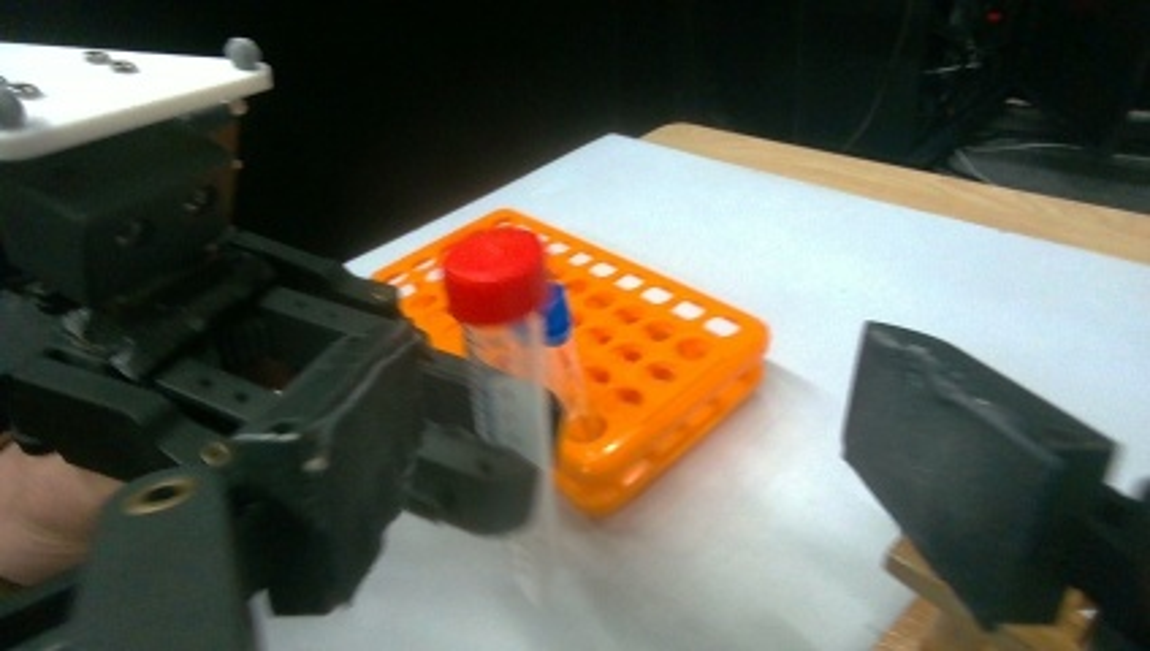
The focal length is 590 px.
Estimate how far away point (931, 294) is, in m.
0.350
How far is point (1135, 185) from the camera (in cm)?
141.3
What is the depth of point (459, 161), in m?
1.228
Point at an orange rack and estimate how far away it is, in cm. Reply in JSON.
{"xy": [673, 348], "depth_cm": 28.7}
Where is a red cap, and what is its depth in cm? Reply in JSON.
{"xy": [492, 264], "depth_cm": 10.8}
